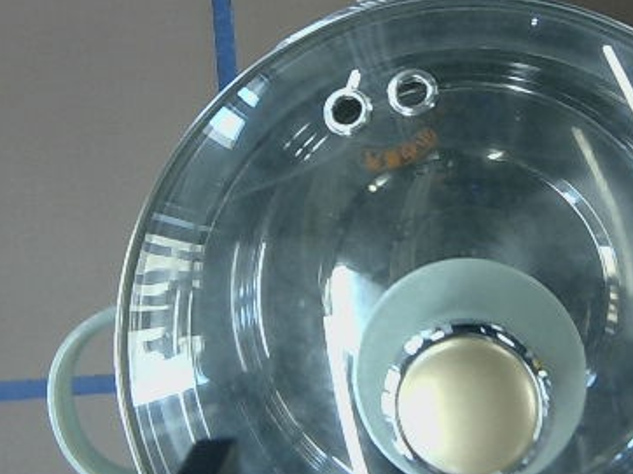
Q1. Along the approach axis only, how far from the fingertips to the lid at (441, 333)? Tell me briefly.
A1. About 0.06m, forward only.

